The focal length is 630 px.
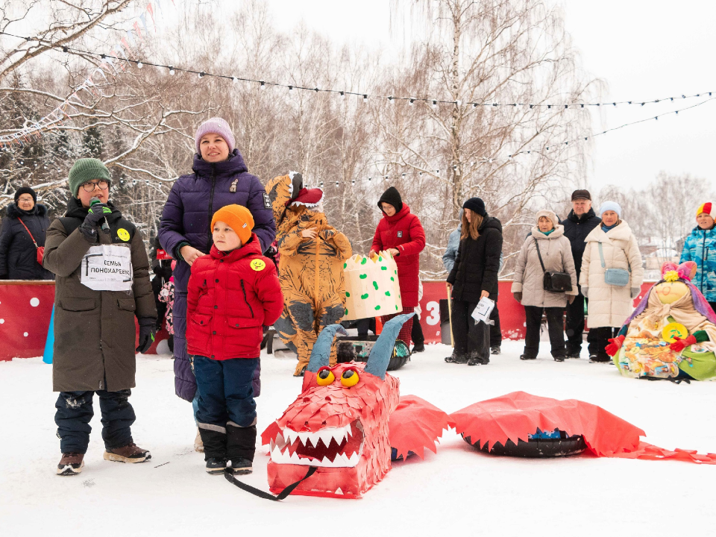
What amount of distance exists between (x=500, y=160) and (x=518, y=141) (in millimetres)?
706

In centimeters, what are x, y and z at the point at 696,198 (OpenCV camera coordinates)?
(2644, -551, 4956)

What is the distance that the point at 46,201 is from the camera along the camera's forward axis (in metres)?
20.4

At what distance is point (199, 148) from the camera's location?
3.92 meters

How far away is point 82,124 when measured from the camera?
24.0 meters

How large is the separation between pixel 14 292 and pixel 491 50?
13.4 metres

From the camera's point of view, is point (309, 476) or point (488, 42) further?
point (488, 42)

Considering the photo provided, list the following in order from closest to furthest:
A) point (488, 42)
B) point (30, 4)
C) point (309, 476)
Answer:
point (309, 476), point (30, 4), point (488, 42)

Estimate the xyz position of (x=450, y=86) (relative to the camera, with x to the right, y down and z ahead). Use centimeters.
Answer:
(247, -483, 1688)

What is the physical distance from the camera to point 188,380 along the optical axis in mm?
3768

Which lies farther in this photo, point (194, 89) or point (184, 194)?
point (194, 89)

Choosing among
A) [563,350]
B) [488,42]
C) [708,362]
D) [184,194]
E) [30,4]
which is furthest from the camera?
[488,42]

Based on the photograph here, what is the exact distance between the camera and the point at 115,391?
3600 millimetres

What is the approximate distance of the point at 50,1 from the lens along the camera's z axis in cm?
1257

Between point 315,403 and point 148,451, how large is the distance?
4.57 ft

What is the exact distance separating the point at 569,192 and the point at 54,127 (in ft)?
41.4

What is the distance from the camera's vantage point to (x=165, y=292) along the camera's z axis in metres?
8.01

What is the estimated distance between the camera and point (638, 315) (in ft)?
21.9

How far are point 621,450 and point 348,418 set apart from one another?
173 centimetres

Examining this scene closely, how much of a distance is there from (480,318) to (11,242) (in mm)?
6097

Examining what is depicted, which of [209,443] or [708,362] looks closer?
[209,443]

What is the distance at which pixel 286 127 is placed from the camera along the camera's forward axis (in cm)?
2486

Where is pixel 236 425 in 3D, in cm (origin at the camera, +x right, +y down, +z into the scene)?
(-65, 84, 338)
